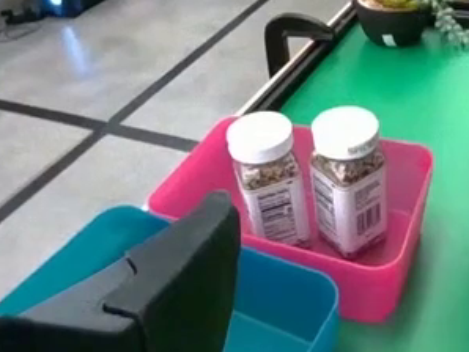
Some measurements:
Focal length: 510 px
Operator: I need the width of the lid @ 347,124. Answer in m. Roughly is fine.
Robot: 0.05 m
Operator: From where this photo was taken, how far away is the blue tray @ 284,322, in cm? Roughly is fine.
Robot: 35 cm
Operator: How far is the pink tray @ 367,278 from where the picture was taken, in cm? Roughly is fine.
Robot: 31 cm
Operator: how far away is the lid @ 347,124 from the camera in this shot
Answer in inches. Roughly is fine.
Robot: 14 in
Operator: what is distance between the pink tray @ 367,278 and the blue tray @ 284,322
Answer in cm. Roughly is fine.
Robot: 7 cm
